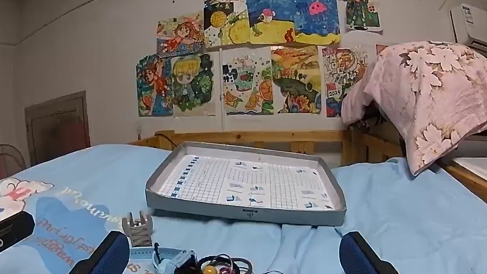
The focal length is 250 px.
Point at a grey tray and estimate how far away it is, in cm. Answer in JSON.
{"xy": [333, 216], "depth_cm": 37.7}
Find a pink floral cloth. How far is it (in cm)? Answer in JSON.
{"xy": [441, 93], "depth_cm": 42.1}
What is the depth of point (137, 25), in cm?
133.6
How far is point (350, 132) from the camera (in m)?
1.164
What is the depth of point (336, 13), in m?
1.093
